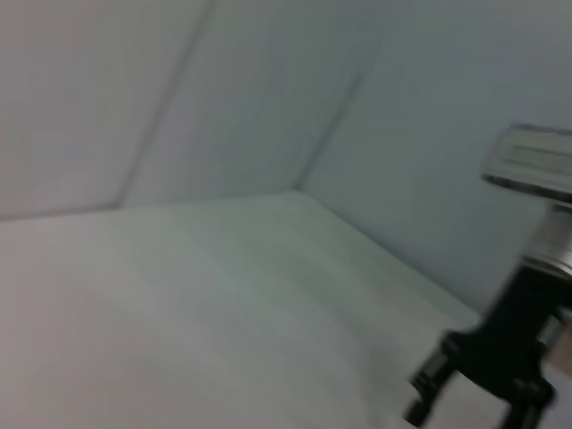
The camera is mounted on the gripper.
Camera-to-point at (397, 177) range?
932 mm

How far into the scene is the point at (62, 29), counting from the camera?
448 mm

Depth of the point at (68, 5) from the viewer?
441 mm

More than 910 mm between the camera and the point at (16, 15)?
no

From the camera's viewpoint, is the point at (82, 311) closer in than the point at (180, 219)?
yes

Please estimate how far the point at (16, 15) lies from the point at (397, 177).
633 mm

The point at (270, 191) — depth?
887 mm

